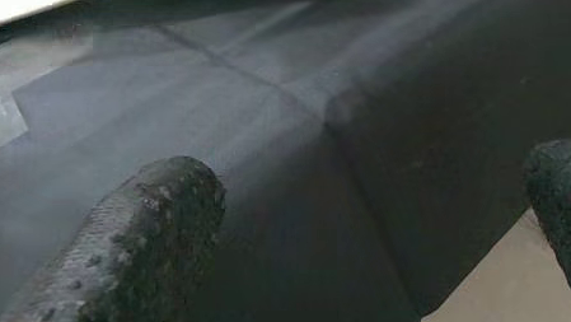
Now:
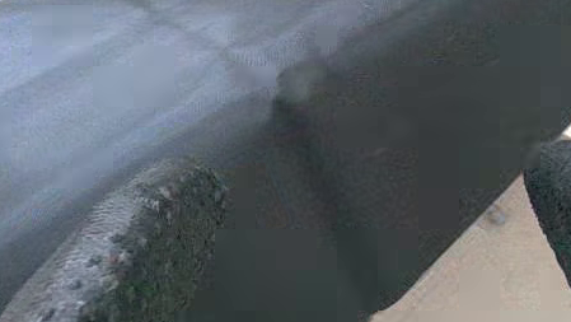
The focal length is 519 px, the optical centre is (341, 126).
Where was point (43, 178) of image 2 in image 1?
hidden
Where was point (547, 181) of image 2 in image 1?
on the gripper
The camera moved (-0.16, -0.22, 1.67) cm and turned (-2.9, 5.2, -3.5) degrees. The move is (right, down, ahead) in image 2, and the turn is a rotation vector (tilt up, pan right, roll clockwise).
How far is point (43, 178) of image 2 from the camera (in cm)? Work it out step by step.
Match in image 1: hidden, so can't triangulate
Estimated depth ≈ 15.4 cm
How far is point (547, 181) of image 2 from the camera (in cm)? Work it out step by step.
Match in image 1: it moves with the camera, so can't triangulate
Estimated depth ≈ 9.3 cm
